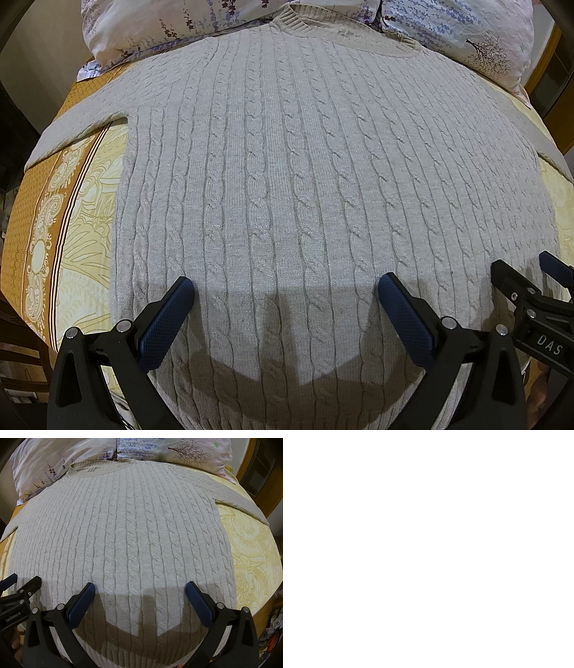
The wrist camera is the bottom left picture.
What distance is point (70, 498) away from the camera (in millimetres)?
156

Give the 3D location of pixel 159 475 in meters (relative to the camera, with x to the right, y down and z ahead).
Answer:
(0.039, -0.170, 0.187)

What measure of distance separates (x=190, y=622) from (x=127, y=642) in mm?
68

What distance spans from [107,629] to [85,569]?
68 mm

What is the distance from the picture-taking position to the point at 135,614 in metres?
0.09

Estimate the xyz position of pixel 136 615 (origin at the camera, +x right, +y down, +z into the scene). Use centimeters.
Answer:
(-0.5, 6.0, 9.4)

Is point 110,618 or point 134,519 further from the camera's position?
point 134,519

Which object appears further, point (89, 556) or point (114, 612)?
point (89, 556)

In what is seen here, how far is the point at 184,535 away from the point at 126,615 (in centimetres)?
11.2

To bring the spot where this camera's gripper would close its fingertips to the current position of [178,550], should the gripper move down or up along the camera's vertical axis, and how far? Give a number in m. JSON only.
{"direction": "up", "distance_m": 0.040}

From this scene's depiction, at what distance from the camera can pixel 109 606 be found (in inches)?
3.78

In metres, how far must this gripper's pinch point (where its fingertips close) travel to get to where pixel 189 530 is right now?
0.09

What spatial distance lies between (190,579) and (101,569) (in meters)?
0.10

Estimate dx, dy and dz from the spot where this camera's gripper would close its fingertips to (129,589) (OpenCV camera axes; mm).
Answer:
(-12, -1, -26)

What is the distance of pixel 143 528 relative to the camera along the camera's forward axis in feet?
0.42

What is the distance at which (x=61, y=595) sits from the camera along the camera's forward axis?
0.309 ft

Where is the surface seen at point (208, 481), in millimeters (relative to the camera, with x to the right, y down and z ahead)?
(184, -200, 205)

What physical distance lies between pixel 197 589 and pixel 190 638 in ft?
0.19

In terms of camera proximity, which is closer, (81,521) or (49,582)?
(49,582)

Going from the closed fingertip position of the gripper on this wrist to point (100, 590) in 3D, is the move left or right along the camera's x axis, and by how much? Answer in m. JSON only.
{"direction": "left", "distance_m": 0.042}

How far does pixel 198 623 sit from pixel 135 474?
10.67 inches

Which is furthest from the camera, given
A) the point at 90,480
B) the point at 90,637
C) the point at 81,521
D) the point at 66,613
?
the point at 90,480

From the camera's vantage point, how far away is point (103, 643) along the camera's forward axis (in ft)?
0.26

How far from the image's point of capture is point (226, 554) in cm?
11.7

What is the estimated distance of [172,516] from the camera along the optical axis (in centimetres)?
13.9

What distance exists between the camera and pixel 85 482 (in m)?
0.18

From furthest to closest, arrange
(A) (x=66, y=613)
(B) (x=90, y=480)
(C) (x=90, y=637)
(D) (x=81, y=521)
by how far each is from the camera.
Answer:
(B) (x=90, y=480) → (D) (x=81, y=521) → (C) (x=90, y=637) → (A) (x=66, y=613)
